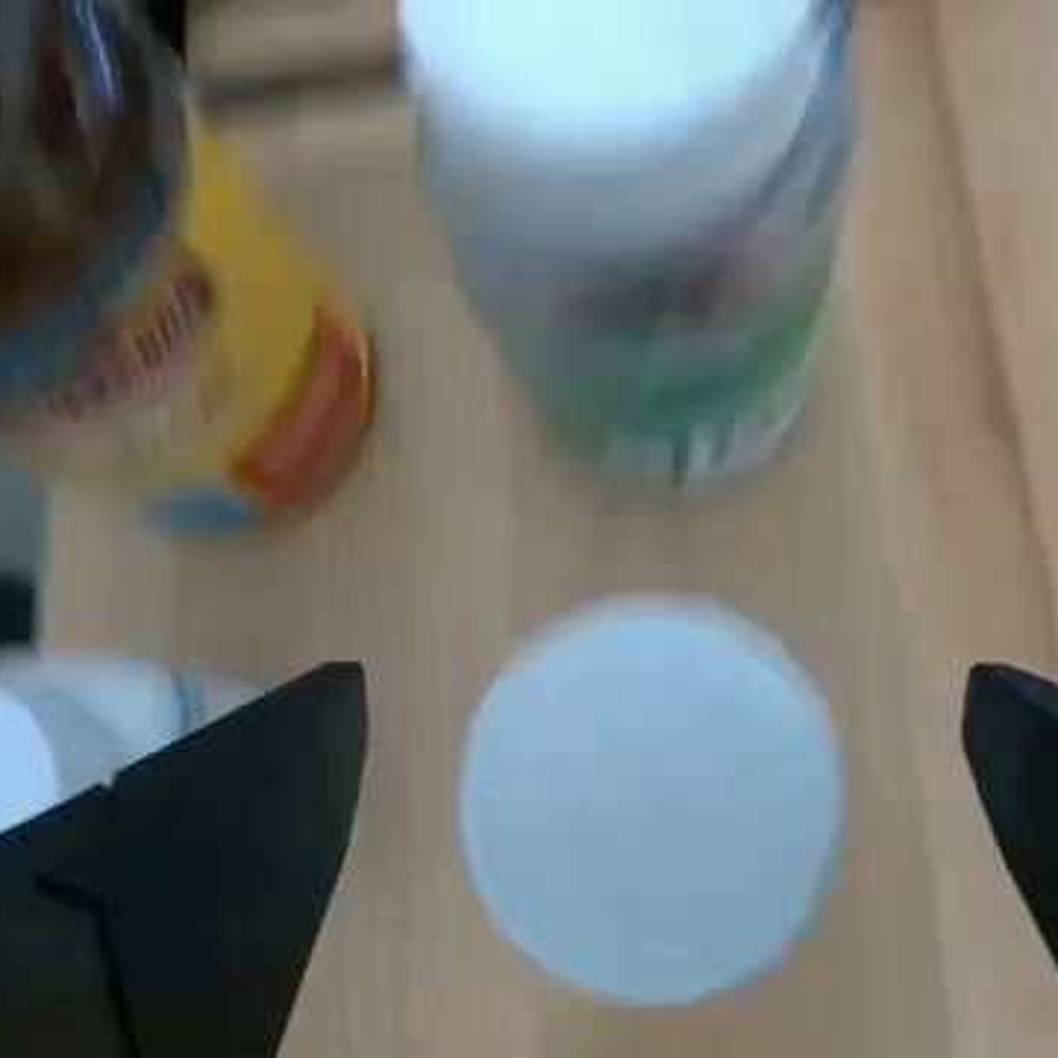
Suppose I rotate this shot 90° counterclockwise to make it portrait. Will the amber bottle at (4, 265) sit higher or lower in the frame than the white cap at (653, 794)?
lower

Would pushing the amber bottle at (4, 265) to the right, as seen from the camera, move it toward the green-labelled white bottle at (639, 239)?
yes

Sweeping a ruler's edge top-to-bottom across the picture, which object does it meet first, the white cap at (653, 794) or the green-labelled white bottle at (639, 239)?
the green-labelled white bottle

